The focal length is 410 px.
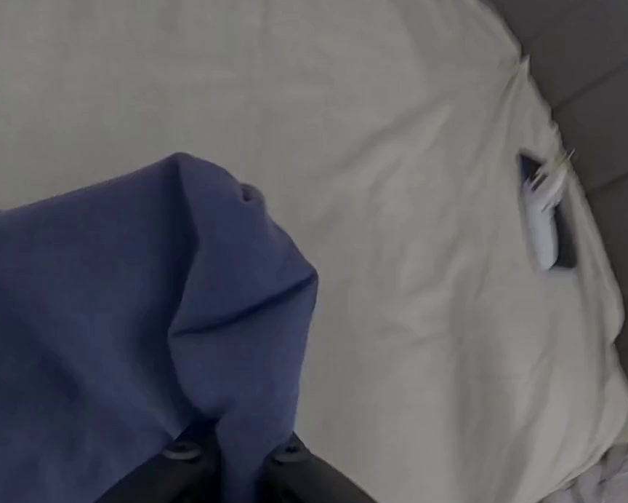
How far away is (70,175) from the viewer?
185 millimetres

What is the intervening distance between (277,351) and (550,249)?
428 mm

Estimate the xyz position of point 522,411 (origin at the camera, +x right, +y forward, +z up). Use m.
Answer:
(0.197, 0.338, -0.145)

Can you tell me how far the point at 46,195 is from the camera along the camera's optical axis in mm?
174

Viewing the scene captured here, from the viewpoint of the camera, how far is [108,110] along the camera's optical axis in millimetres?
210

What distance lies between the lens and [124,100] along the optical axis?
21.7cm

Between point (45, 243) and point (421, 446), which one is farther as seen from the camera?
point (421, 446)

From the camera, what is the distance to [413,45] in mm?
456

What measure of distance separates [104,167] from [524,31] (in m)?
0.77

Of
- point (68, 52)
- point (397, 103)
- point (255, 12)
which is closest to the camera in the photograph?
point (68, 52)

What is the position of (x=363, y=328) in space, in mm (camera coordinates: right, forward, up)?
(33, 264, -49)

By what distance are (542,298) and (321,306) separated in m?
0.31

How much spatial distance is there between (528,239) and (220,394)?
43.2 cm

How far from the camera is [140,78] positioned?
9.03 inches

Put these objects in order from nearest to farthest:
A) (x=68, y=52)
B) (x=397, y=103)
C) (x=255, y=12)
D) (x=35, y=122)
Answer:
(x=35, y=122), (x=68, y=52), (x=255, y=12), (x=397, y=103)

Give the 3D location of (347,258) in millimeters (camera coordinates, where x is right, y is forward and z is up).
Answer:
(22, 275, -4)

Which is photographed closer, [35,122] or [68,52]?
[35,122]

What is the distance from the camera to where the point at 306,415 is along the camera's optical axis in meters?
0.22

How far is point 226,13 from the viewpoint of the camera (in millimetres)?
297

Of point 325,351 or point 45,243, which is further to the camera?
point 325,351

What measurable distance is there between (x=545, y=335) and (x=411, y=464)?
0.796ft

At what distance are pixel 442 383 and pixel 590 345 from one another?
1.040 ft

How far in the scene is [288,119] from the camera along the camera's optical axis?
29.1 cm
